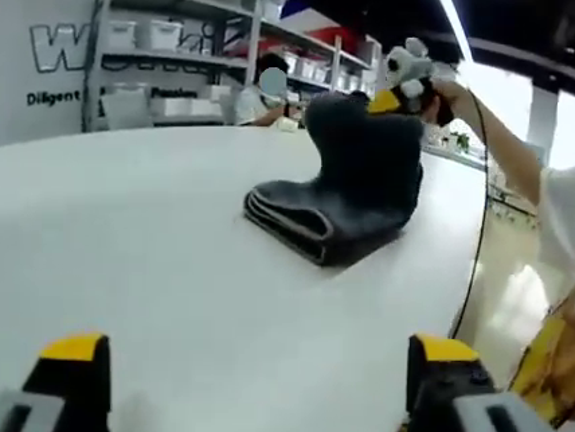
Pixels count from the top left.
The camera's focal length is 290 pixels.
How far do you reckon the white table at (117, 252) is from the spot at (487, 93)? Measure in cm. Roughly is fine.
632 centimeters.
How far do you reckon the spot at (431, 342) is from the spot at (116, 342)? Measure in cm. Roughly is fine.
18 centimeters.
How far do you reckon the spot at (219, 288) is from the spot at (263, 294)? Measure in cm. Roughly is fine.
4 centimeters.
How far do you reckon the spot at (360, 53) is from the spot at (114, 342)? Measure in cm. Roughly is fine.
568 centimeters.
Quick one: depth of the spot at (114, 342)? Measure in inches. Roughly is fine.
6 inches.
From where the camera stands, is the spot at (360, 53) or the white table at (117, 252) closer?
The white table at (117, 252).
